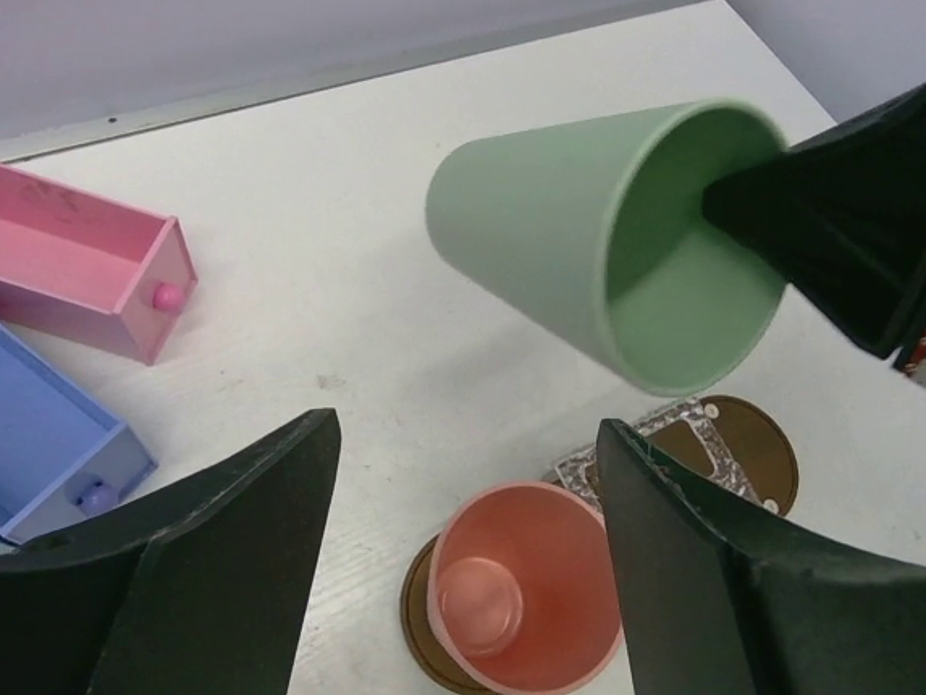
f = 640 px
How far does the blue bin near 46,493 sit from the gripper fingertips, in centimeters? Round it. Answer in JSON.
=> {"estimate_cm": 28}
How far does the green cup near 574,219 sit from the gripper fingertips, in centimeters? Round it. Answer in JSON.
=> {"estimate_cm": 7}
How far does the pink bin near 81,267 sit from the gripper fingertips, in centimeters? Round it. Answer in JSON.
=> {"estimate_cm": 41}
